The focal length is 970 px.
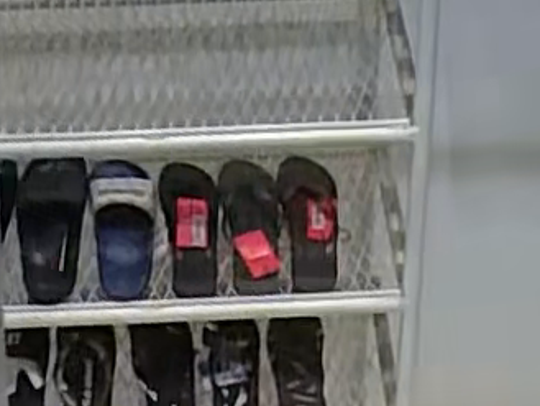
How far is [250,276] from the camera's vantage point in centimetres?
158.1

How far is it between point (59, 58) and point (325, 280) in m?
0.556

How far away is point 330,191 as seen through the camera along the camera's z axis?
5.595ft

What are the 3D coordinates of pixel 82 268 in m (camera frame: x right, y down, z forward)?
(-0.296, 0.104, 1.520)

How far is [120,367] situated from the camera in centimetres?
164.2

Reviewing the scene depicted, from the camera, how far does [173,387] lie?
5.386 ft

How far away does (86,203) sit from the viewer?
157.1cm

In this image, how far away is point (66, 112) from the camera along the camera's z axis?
1417 mm

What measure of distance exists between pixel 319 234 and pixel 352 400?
0.303 metres

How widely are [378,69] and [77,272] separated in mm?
565

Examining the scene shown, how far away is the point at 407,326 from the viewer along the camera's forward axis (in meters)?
1.651

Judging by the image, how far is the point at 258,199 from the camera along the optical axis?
5.292 ft

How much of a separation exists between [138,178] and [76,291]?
0.748ft

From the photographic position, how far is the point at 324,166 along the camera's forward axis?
1.646 meters

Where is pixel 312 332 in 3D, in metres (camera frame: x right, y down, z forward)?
(0.073, 0.222, 1.670)

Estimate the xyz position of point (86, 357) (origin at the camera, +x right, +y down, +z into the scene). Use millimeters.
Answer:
(-315, 265, 1647)

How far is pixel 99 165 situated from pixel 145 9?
10.15 inches

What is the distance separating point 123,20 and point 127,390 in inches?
24.28

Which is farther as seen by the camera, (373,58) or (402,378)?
(402,378)
